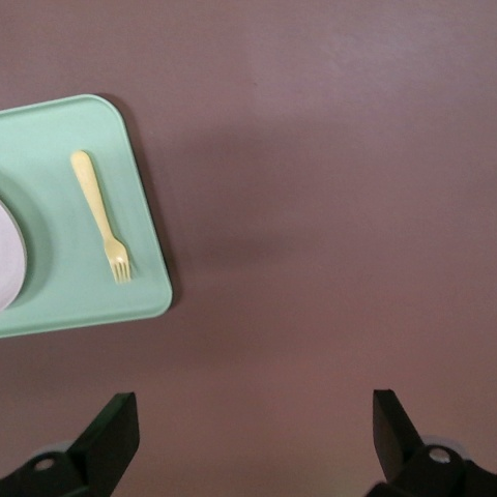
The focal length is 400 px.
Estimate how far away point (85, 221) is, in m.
0.469
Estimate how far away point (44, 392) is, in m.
0.567
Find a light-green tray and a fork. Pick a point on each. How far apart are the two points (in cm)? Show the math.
Light-green tray: pixel (16, 150), depth ≈ 44.2 cm
Fork: pixel (83, 166), depth ≈ 44.2 cm
Offset in the image plane ≈ 7.8 cm
Depth offset = 44.2 - 44.2 = 0.0 cm
Distance = √(offset in the image plane² + depth offset²) = √(7.8² + 0.0²) = 7.8 cm
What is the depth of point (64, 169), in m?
0.448
